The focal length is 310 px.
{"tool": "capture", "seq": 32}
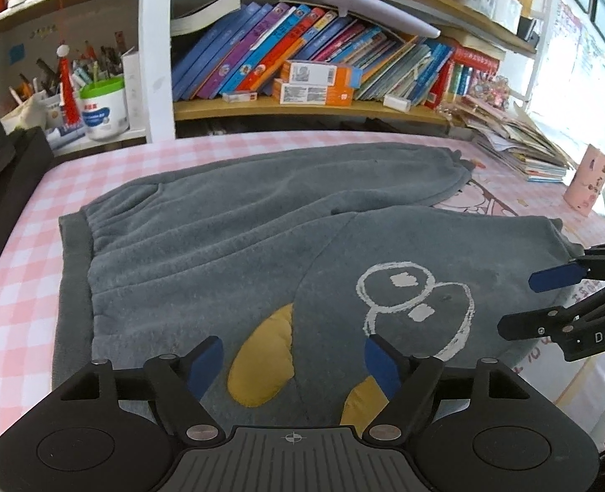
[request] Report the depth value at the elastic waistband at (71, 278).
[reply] 0.191 metres.
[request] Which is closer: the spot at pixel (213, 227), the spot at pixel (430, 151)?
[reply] The spot at pixel (213, 227).
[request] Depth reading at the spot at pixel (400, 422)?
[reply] 0.060 metres.
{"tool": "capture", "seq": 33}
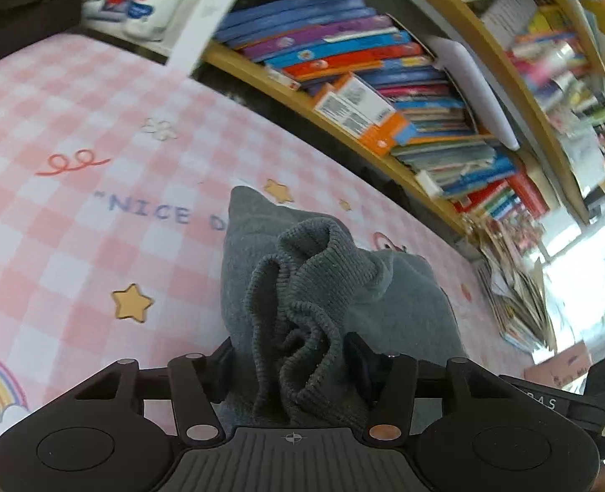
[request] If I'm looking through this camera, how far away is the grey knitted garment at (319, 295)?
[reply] 0.122 metres.
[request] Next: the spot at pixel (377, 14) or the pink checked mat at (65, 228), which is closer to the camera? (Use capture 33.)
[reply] The pink checked mat at (65, 228).
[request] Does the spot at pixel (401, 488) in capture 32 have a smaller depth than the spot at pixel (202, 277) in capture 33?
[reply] Yes.
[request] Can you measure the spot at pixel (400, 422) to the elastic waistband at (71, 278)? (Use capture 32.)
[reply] 0.240 metres.
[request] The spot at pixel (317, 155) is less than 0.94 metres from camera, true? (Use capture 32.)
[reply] Yes.
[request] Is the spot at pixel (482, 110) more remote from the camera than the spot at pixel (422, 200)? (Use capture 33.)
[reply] No.
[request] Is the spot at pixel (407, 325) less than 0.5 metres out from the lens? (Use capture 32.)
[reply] Yes.
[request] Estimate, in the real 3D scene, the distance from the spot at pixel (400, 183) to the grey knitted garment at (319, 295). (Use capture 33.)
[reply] 0.461 metres.
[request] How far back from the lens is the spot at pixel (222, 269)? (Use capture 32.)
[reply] 0.224 metres.
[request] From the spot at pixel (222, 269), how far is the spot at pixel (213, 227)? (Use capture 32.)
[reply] 0.043 metres.
